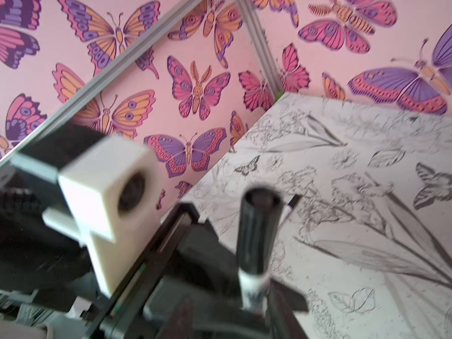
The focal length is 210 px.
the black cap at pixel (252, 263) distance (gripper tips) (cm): 3.2
